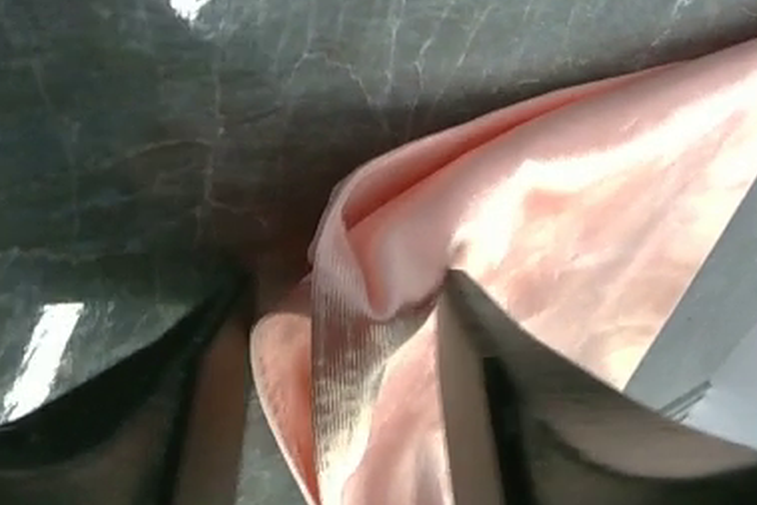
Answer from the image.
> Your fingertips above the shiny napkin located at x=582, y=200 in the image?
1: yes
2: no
2
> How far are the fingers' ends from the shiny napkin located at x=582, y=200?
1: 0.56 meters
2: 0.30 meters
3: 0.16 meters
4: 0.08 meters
4
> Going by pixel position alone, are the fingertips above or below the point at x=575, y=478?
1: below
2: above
2
